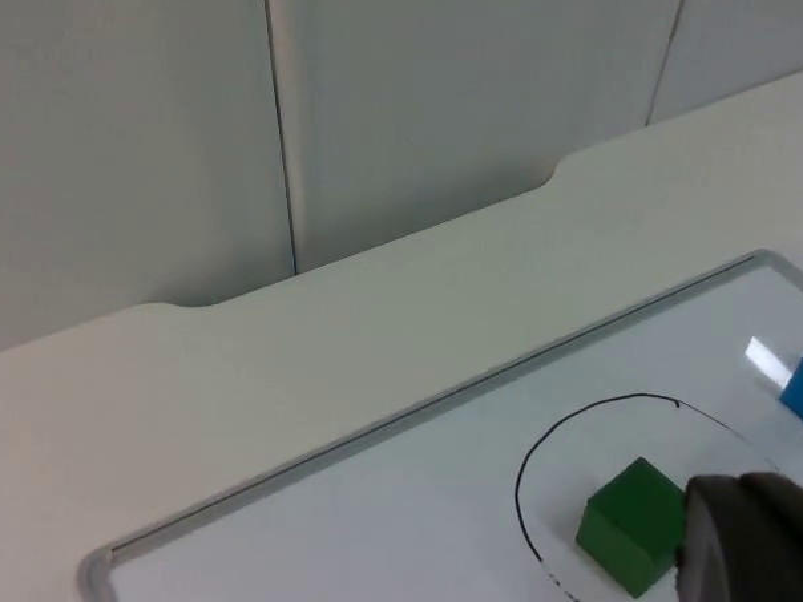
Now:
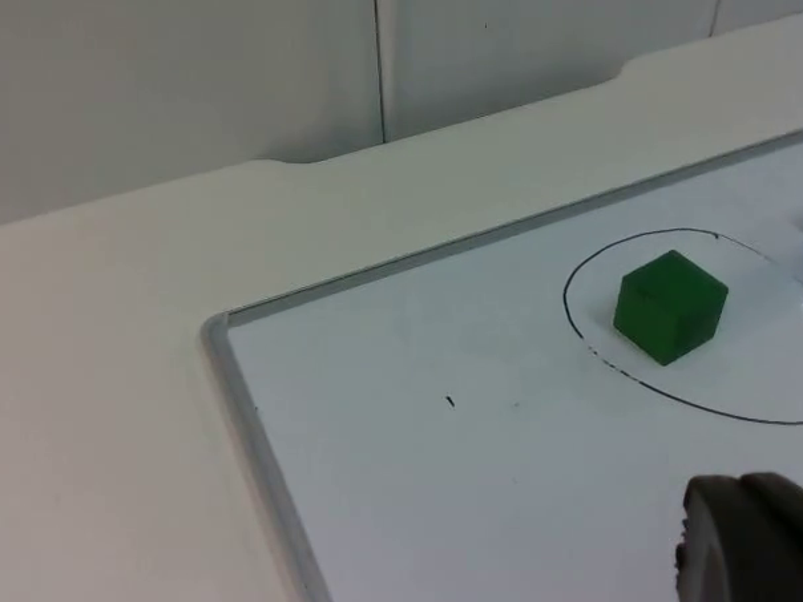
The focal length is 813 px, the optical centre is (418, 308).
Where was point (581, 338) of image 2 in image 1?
[540, 561]
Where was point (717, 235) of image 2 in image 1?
[678, 403]
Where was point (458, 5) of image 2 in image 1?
[376, 123]
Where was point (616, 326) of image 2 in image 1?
[578, 542]
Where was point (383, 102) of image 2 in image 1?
[294, 228]
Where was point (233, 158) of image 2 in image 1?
[116, 305]
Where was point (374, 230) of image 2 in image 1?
[289, 405]
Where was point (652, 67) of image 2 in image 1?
[588, 168]
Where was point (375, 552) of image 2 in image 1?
out of view
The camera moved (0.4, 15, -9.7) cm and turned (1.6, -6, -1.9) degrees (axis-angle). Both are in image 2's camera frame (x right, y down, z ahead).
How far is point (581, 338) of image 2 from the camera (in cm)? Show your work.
Match in image 1: (540, 561)
Lens distortion: small
With the camera's turn undone = (540, 561) rotated by (-1.6, 6, 1.9) degrees = (621, 597)
Parallax in y = 597 - 338 = 259 px
Pixels from centre = 597 - 308 = 289 px
Depth = (focal length * move down - pixels from centre * move ahead) / parallax = (813 * 15 - 289 * (-9.7)) / 259 = (12195 - (-2803.3)) / 259 = 14998.3 / 259 = 57.9 cm
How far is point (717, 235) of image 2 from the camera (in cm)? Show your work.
Match in image 1: (678, 403)
Lens distortion: small
With the camera's turn undone = (678, 403) rotated by (-1.6, 6, 1.9) degrees = (773, 441)
Parallax in y = 441 - 235 = 206 px
Pixels from centre = 441 - 308 = 133 px
Depth = (focal length * move down - pixels from centre * move ahead) / parallax = (813 * 15 - 133 * (-9.7)) / 206 = (12195 - (-1290.1)) / 206 = 13485.1 / 206 = 65.5 cm
